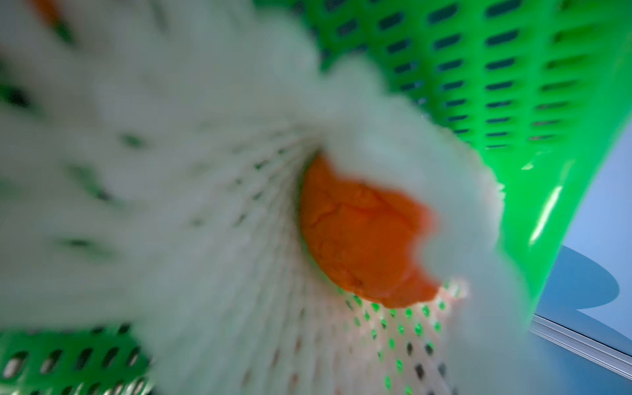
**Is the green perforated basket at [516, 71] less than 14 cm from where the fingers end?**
Yes.

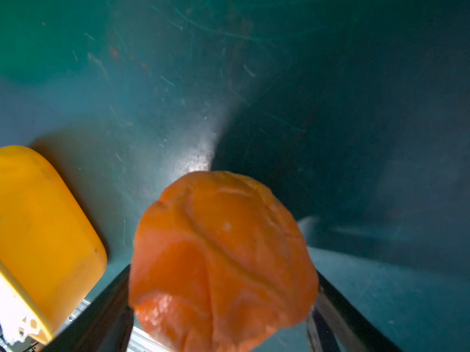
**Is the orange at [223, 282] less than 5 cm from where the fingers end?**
Yes.

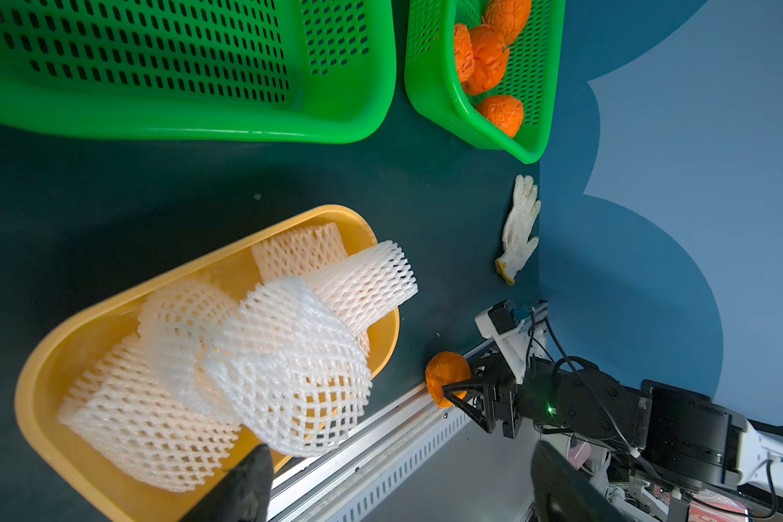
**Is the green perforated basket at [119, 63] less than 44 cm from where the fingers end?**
Yes.

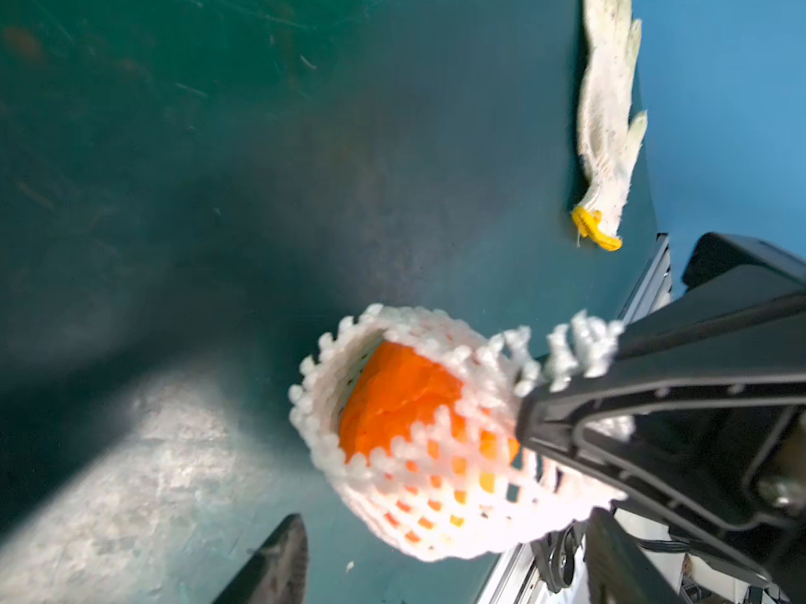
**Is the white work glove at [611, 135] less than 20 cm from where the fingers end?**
No.

